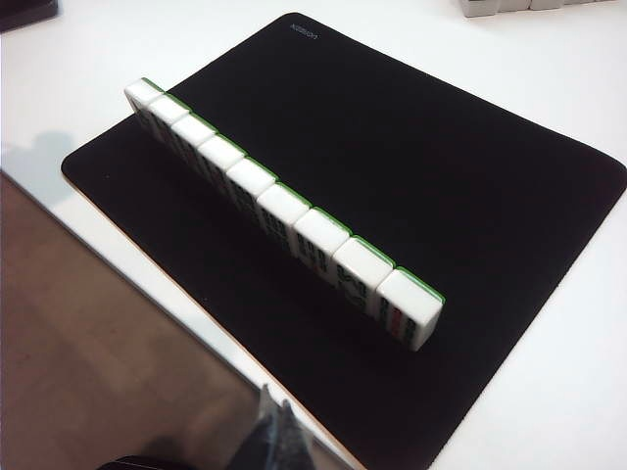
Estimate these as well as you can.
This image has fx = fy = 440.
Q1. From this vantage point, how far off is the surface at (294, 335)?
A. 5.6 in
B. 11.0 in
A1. B. 11.0 in

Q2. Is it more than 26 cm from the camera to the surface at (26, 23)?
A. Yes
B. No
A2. A. Yes

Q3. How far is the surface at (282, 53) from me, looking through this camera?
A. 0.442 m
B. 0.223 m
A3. A. 0.442 m

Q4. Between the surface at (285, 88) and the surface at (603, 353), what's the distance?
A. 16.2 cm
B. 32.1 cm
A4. B. 32.1 cm

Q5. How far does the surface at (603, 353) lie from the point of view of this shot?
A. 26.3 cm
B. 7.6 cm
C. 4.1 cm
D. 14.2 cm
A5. A. 26.3 cm

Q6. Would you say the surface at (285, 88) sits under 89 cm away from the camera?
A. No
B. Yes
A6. B. Yes

